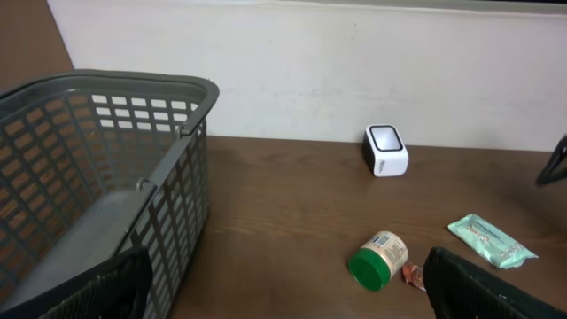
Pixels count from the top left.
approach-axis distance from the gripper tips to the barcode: 305 millimetres
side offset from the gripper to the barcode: Right 163 millimetres
